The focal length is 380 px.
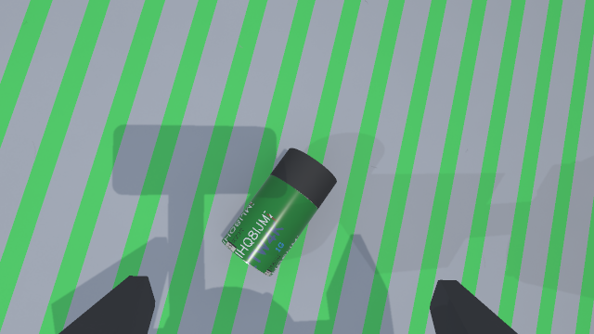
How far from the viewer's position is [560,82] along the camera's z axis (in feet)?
0.697

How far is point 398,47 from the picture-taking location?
0.198 meters

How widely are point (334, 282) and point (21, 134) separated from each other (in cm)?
15.3

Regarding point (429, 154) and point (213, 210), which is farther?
point (429, 154)

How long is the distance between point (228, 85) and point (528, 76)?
16.2cm

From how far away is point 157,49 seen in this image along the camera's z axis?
0.177m

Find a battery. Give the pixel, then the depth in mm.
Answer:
(279, 211), 153 mm

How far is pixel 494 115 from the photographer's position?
0.203 m

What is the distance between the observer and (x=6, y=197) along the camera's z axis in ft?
0.527

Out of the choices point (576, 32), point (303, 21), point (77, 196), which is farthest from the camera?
point (576, 32)

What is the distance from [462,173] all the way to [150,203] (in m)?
0.154

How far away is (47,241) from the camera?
0.162m

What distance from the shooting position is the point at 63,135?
6.55 inches

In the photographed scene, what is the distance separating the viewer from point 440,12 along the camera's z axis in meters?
0.204

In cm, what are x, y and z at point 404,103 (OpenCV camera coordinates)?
(5.5, -3.3, 19.5)

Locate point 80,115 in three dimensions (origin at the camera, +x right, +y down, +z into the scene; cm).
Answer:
(-9.6, -2.3, 16.8)

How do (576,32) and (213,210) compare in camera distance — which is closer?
(213,210)

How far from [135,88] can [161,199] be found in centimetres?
5.2
